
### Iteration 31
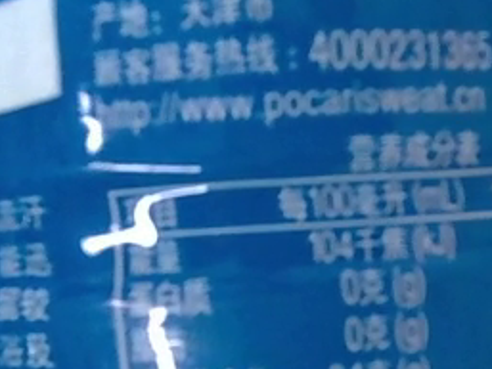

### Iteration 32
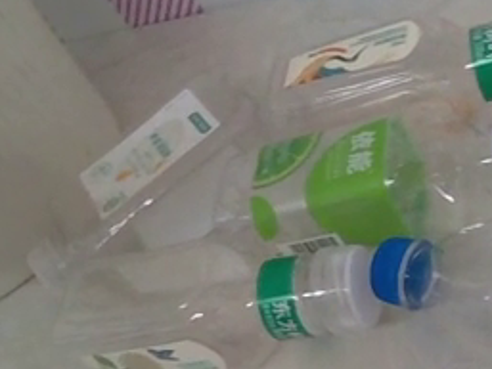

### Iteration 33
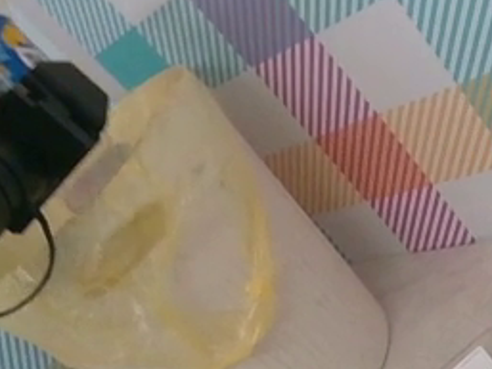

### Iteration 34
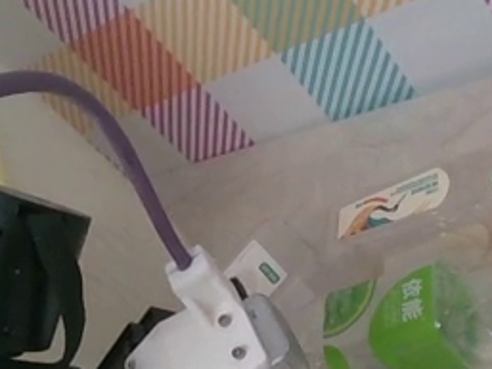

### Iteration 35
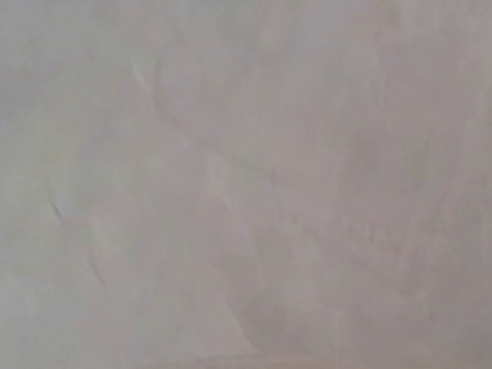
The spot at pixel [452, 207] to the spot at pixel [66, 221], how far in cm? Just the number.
10.5
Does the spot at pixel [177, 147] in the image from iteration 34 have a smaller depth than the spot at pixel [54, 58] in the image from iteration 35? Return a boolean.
False
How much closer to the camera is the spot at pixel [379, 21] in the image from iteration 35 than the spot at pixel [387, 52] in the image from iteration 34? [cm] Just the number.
36.3
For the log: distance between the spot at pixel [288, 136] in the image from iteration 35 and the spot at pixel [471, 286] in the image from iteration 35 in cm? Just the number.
6.6
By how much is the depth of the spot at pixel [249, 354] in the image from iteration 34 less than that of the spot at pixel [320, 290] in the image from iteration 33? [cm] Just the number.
31.4
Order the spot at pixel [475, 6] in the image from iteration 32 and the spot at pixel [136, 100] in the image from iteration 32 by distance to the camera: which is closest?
spot at pixel [475, 6] in the image from iteration 32
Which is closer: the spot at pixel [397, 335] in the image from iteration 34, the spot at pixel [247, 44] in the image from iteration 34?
spot at pixel [397, 335] in the image from iteration 34
